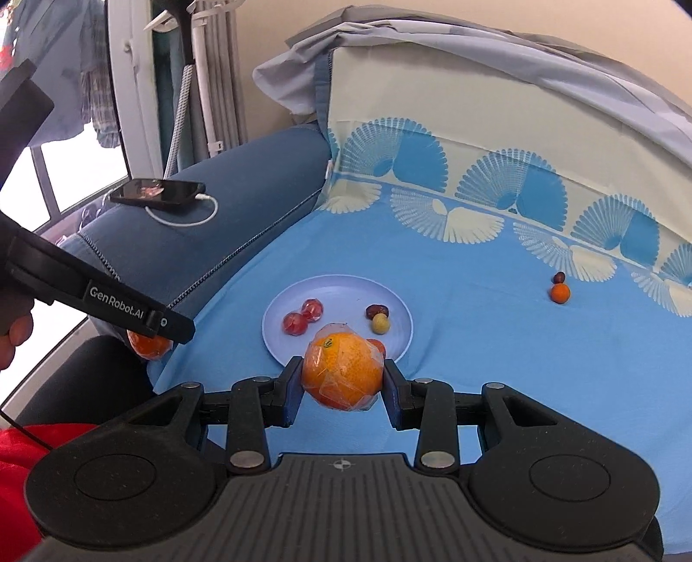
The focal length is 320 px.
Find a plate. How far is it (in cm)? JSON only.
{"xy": [344, 295], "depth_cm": 48.5}
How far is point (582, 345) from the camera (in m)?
0.393
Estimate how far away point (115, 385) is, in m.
0.307
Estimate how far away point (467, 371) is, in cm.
37.8
